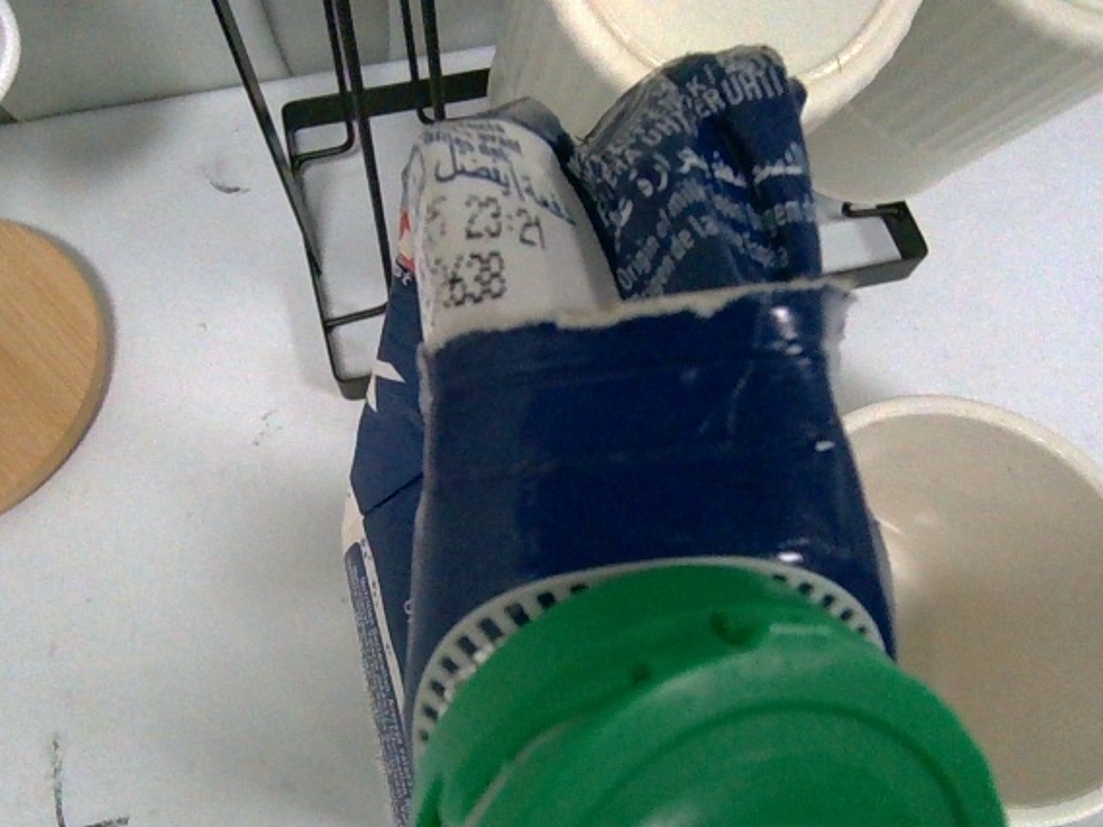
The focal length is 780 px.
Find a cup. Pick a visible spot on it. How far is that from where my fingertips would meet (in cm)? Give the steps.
Where the fingertips would meet: at (581, 639), depth: about 10.2 cm
Cup: at (1007, 531), depth: about 20.5 cm
Ahead = object depth - fingertip depth = 20.5 - 10.2 = 10.3 cm
Right of the fingertips: about 12.3 cm
Down from the fingertips: about -0.7 cm
Straight-line distance = sqrt(ahead^2 + right^2 + down^2) = sqrt(10.3^2 + 12.3^2 + (-0.7)^2) = 16.1 cm
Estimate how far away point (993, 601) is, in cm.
21.4
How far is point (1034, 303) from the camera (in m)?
0.299
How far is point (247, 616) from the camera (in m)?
0.247
